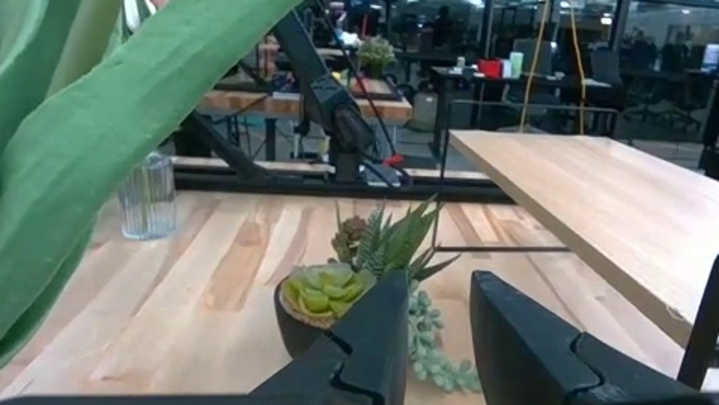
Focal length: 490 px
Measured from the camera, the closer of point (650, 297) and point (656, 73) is point (650, 297).
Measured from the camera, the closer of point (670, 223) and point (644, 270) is point (644, 270).
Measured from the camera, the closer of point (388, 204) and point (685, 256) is point (685, 256).
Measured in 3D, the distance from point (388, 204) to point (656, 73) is 376 cm.
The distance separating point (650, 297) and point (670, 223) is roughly 11 cm.
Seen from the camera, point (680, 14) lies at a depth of 351 cm.
